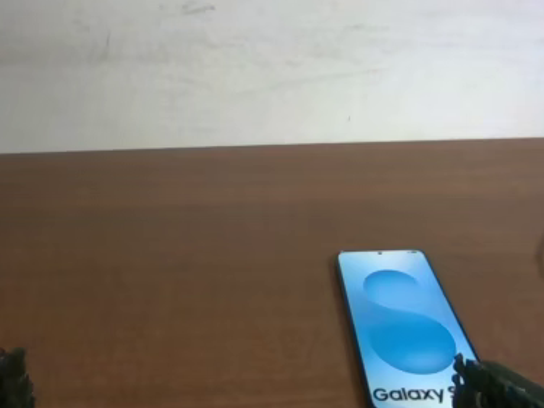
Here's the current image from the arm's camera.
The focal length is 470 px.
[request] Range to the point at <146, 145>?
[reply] Around 621 mm.
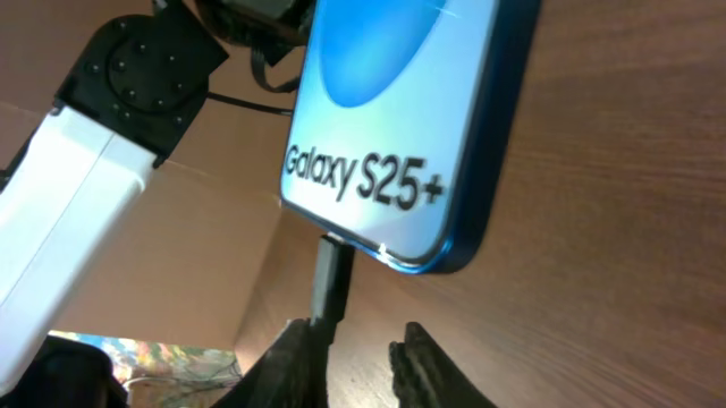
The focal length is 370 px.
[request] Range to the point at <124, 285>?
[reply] Around 769 mm.
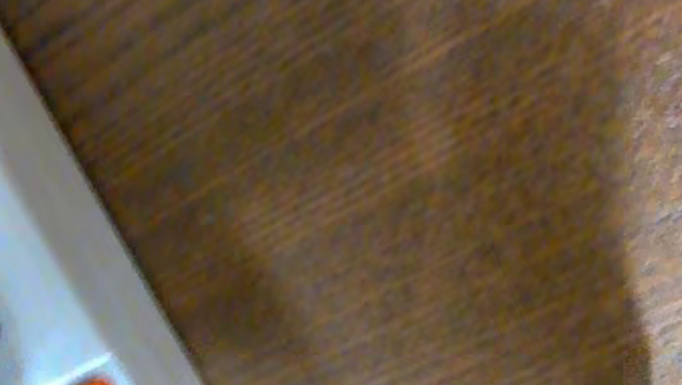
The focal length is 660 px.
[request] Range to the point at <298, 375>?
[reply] Around 118 mm.
